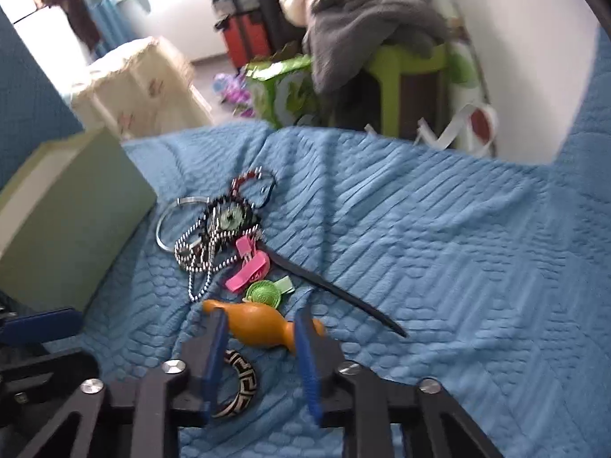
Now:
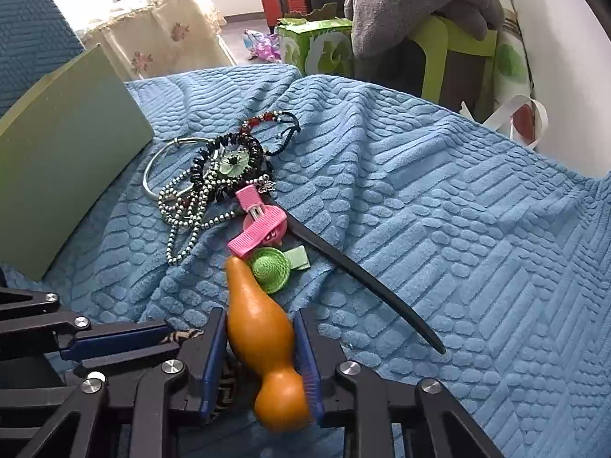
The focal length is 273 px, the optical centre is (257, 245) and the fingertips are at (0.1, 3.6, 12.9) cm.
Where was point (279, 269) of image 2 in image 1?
[272, 295]
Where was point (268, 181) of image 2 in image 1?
[259, 230]
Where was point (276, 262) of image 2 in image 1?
[270, 291]
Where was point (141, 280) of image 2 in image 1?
[171, 317]
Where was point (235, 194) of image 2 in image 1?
[235, 243]
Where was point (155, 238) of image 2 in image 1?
[176, 284]
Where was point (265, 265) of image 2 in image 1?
[262, 294]
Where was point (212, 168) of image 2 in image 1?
[214, 224]
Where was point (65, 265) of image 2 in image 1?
[97, 314]
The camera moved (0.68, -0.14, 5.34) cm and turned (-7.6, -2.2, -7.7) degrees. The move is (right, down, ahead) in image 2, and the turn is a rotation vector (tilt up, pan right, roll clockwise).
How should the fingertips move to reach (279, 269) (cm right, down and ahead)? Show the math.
In image 1: (272, 295)
Lens distortion: too large to triangulate
Depth ≈ 13.5 cm
Right of the camera = (x − centre x) × depth / focal length = (279 − 257) × 13.5 / 273 = 1.1 cm
Down from the camera = (y − centre y) × depth / focal length = (269 − 245) × 13.5 / 273 = 1.2 cm
From the fingertips = (right, down, depth) − fingertips = (1.1, 1.2, 13.5) − (0.1, 3.6, 12.9) = (1.0, -2.4, 0.6) cm
Between the fingers? no
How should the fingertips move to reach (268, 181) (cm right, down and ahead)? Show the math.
In image 1: (259, 230)
Lens distortion: too large to triangulate
Depth ≈ 16.2 cm
Right of the camera = (x − centre x) × depth / focal length = (268 − 257) × 16.2 / 273 = 0.7 cm
Down from the camera = (y − centre y) × depth / focal length = (181 − 245) × 16.2 / 273 = -3.8 cm
From the fingertips = (right, down, depth) − fingertips = (0.7, -3.8, 16.2) − (0.1, 3.6, 12.9) = (0.6, -7.4, 3.3) cm
Between the fingers? no
